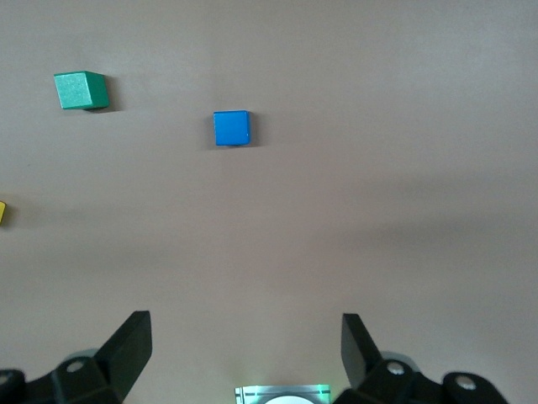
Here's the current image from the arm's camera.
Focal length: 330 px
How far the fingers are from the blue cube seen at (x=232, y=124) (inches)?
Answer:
14.7 inches
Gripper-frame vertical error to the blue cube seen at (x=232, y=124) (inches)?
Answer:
5.5 inches up
